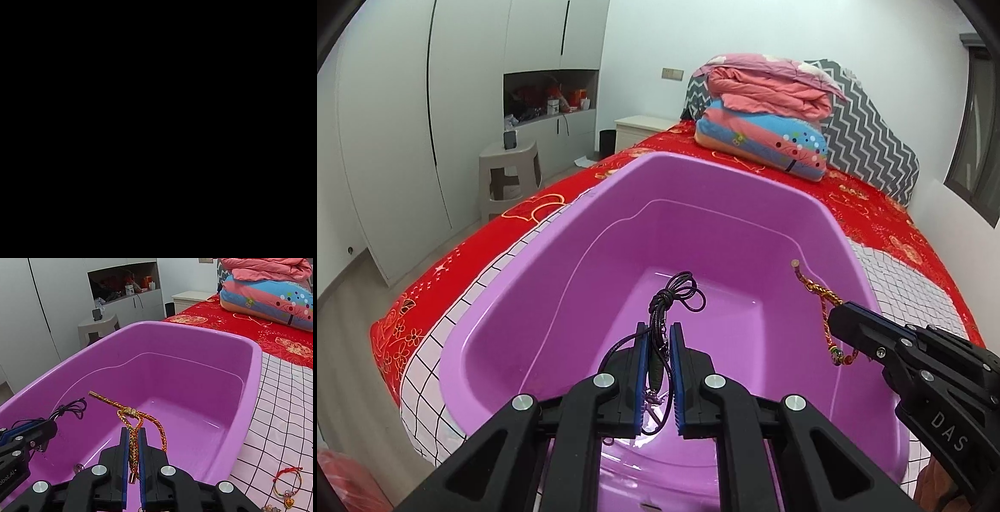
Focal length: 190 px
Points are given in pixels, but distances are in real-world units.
Question: How far is the spot at pixel 242,341 located from the spot at pixel 165,270? Reply in plain English.
Answer: A string stretched from the spot at pixel 242,341 to the spot at pixel 165,270 would measure 224 cm.

Question: From where the camera stands, is the spot at pixel 132,268 or the spot at pixel 58,481 closer? Reply in plain English.
Answer: Depth-wise, of the spot at pixel 132,268 and the spot at pixel 58,481, the nearer is the spot at pixel 58,481.

Question: distance from camera to the spot at pixel 165,270? Reply in plain English.
Answer: Measured from the camera, the spot at pixel 165,270 is 203 cm away.

